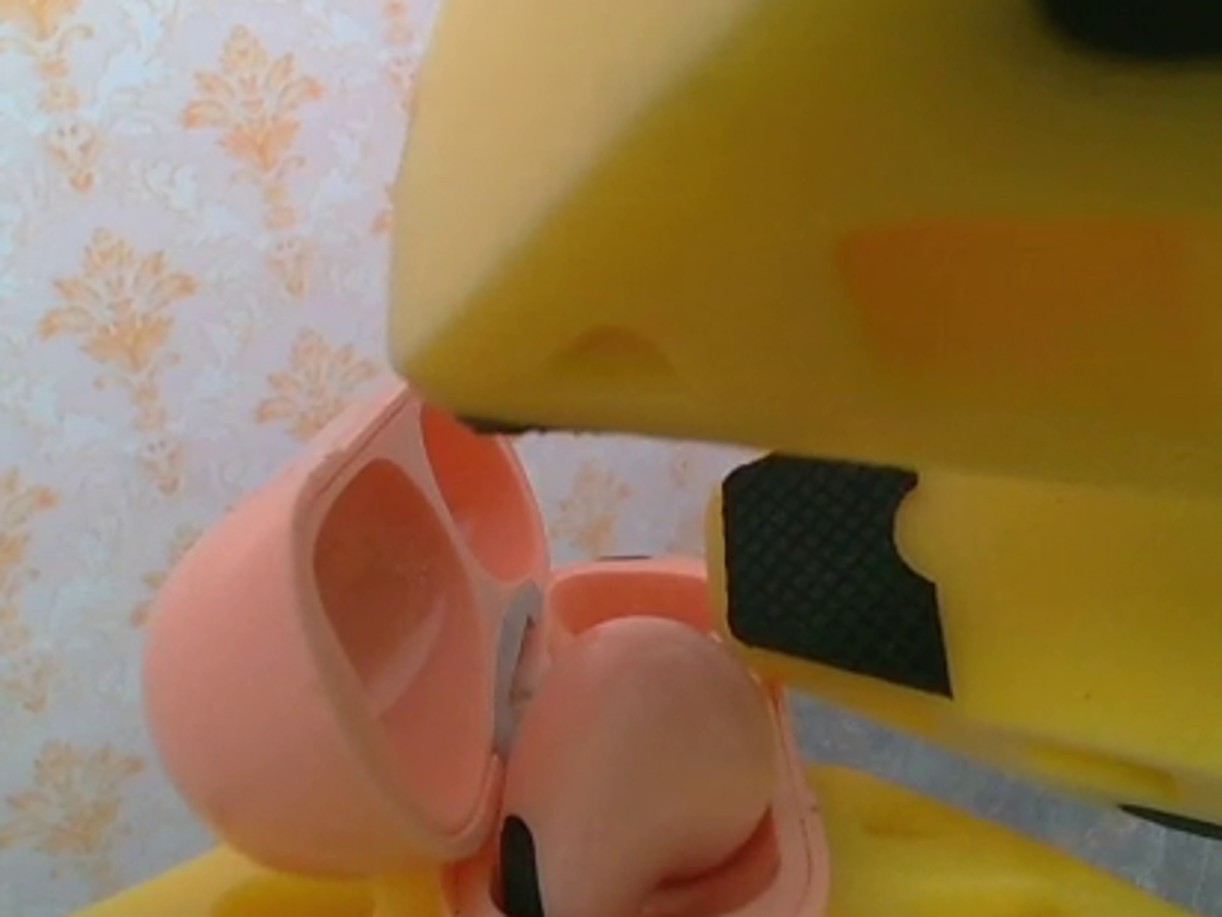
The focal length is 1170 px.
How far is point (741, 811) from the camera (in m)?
0.06
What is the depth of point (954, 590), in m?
0.08
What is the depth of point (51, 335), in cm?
41.9
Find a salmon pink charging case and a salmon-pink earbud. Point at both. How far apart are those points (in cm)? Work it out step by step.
Salmon pink charging case: pixel (294, 628), depth ~ 5.3 cm
Salmon-pink earbud: pixel (643, 764), depth ~ 6.1 cm
Offset in the image plane ~ 1.8 cm
Depth offset = 6.1 - 5.3 = 0.8 cm
Distance = sqrt(offset in the image plane**2 + depth offset**2) = sqrt(1.8**2 + 0.8**2) = 2.0 cm
